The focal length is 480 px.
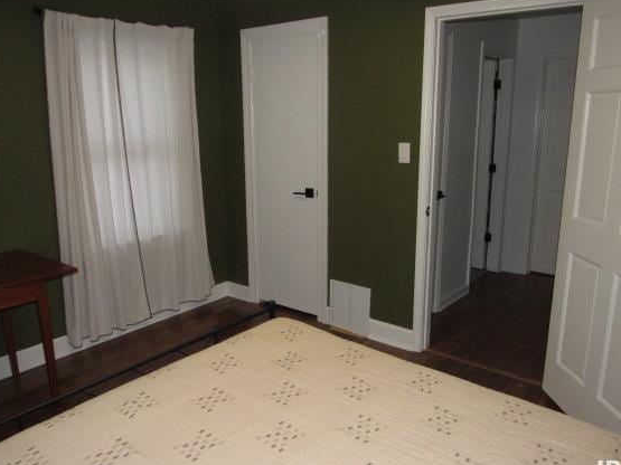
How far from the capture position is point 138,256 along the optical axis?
3552 millimetres

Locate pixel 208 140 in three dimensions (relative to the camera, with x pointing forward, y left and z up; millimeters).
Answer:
(4030, 846, 769)

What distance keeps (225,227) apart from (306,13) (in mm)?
1894

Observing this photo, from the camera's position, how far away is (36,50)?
2945 mm

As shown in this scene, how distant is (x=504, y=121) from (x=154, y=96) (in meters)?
3.34

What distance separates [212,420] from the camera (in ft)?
5.35

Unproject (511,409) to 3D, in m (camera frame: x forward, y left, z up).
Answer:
(1.67, -0.70, -0.62)

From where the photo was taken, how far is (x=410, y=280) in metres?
3.27

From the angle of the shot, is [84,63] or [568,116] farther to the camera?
[568,116]

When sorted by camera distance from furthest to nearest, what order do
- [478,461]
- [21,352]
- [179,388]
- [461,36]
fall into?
[461,36], [21,352], [179,388], [478,461]

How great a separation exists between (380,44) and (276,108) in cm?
99

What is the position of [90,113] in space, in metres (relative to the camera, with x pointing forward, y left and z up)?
(3.17, 1.43, 0.77)

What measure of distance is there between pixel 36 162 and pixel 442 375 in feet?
8.77

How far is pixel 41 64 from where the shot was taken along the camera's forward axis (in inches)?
117

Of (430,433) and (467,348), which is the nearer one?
(430,433)

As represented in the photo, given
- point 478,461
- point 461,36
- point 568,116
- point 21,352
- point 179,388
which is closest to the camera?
point 478,461

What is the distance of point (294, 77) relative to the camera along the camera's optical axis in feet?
11.7

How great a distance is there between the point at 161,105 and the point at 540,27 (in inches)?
141

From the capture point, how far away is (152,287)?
371 cm

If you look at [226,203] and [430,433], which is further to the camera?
[226,203]

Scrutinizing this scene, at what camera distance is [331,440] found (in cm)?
153

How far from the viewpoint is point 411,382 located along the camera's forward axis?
1842 mm

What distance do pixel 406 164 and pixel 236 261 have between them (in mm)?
1871
